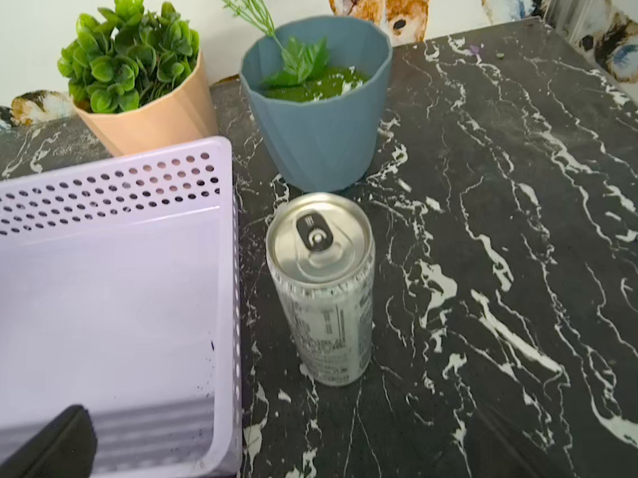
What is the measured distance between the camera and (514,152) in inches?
16.13

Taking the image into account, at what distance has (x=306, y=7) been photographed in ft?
1.669

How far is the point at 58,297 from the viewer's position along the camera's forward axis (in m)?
0.360

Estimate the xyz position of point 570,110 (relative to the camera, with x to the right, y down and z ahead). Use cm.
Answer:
(27.2, -13.2, 43.4)

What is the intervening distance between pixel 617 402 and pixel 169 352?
33.1 centimetres

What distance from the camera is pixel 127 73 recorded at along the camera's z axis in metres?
0.328

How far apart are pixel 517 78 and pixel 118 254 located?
504 mm

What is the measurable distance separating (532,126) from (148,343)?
44.4cm

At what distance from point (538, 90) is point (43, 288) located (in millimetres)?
587

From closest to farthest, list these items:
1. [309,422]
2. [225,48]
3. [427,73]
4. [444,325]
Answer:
[309,422] → [444,325] → [427,73] → [225,48]

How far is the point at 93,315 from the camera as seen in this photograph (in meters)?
0.347

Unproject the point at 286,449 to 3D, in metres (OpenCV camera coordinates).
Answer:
(-0.025, 0.139, 0.279)

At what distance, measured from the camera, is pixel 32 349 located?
0.333 metres

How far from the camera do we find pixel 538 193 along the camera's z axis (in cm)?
37.9

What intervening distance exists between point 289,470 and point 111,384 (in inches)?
6.43

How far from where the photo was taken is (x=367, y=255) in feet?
0.617

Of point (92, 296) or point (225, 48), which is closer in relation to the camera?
point (92, 296)

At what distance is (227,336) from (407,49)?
1.526ft

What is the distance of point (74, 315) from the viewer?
13.73 inches

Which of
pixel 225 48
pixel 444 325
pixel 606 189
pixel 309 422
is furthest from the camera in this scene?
pixel 225 48

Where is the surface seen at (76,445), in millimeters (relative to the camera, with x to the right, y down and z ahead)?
(-56, 45, 85)

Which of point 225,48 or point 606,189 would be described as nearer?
point 606,189
